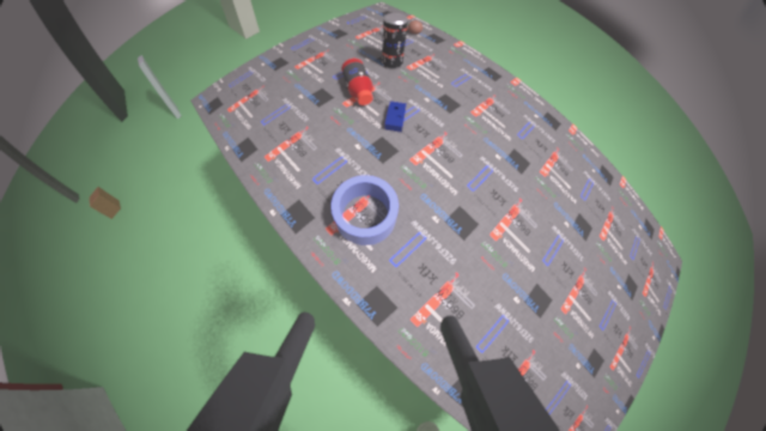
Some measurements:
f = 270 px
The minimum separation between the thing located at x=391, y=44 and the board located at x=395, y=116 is 13.1 centimetres.
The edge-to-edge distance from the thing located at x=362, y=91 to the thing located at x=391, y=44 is 5.6 centimetres.
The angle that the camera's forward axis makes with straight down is 22°.
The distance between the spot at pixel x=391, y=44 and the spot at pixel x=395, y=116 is 18.5 centimetres.
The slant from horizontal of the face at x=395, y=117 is 1°.
